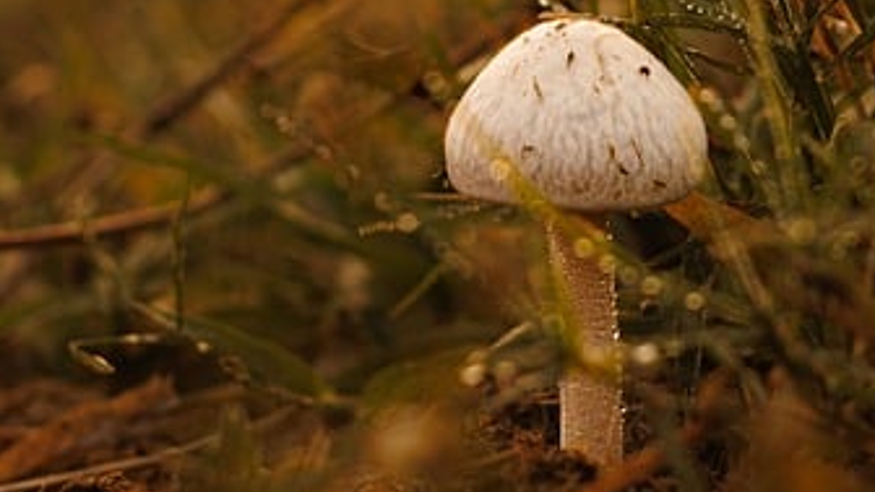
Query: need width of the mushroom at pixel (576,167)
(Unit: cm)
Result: Probably around 3.7 centimetres.
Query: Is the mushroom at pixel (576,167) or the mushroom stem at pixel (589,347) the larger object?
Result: The mushroom comes out bigger.
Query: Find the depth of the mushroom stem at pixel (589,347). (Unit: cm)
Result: 43.6 centimetres from the camera.
